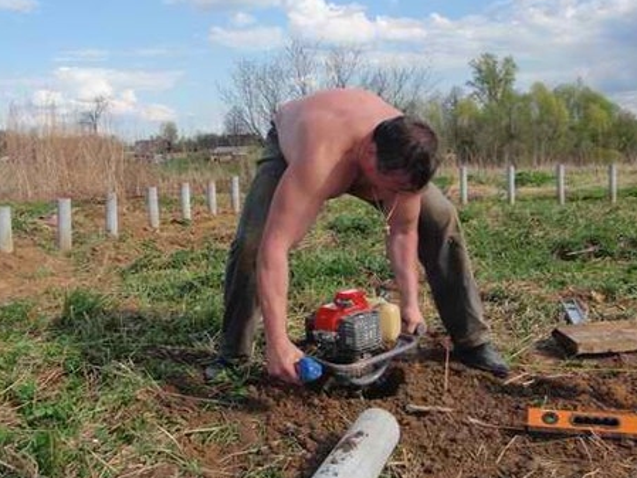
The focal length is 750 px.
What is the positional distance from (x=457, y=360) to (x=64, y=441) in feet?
6.66

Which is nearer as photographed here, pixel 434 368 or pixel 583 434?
pixel 583 434

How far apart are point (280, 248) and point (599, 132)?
139ft

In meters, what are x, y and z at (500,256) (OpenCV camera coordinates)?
(1.93, 0.18, 7.94)

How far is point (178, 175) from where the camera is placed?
2000 cm

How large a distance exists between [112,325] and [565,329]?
2.78 meters

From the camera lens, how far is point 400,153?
3.03 metres

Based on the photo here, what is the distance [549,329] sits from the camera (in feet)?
15.8

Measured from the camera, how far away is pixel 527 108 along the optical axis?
138ft

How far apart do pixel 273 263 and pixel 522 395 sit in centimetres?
146

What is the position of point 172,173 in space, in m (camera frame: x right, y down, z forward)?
(-3.80, -1.71, 19.80)

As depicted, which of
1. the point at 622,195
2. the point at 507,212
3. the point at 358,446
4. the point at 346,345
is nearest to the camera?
the point at 358,446

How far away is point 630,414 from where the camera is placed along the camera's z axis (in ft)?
10.7

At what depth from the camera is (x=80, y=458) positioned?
3012 mm

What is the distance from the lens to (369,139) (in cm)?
319

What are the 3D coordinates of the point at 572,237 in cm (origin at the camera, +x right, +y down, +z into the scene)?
(291, -1, 850)

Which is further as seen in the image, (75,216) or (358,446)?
(75,216)

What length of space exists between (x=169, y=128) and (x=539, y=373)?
2125 cm

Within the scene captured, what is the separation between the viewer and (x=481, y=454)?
3.12 m

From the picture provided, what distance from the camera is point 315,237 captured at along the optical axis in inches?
402

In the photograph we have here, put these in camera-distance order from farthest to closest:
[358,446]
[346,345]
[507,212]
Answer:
[507,212]
[346,345]
[358,446]

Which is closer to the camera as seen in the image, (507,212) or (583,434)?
(583,434)

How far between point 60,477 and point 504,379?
7.06 ft
